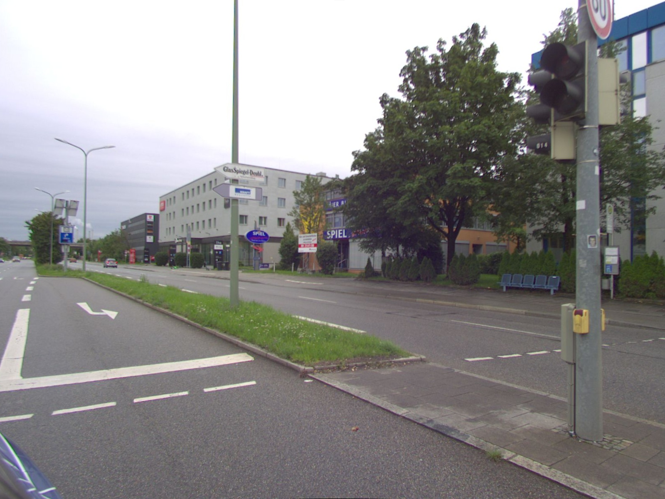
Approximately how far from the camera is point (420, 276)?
2409 centimetres

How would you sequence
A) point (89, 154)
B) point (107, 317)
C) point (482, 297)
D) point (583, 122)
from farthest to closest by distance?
point (89, 154), point (482, 297), point (107, 317), point (583, 122)

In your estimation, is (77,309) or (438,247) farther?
(438,247)

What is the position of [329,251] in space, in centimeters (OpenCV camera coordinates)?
(-21, 18, 3298)

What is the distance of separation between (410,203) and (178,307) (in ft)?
43.5

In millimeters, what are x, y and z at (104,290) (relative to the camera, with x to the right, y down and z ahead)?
(-10965, 1905, 20247)

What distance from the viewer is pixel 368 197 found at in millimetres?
23469

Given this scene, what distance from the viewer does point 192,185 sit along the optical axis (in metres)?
78.3

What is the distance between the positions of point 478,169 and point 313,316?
14716 mm

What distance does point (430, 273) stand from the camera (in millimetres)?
22984

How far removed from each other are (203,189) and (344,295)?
58.5 meters

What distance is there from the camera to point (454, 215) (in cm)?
2261

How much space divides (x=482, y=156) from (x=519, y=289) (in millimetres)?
6789

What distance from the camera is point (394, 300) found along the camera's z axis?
17639mm

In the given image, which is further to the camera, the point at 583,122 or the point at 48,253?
the point at 48,253

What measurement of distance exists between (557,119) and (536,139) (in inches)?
8.6

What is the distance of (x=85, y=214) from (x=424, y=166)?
89.5 ft

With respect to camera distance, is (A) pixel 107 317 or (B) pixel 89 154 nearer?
(A) pixel 107 317

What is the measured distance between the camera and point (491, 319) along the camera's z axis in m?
11.6

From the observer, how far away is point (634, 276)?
49.0 feet

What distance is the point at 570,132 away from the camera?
11.5ft

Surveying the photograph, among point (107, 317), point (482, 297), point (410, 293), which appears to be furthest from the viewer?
point (410, 293)

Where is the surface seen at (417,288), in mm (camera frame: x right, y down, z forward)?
(4578, 2051, 22179)
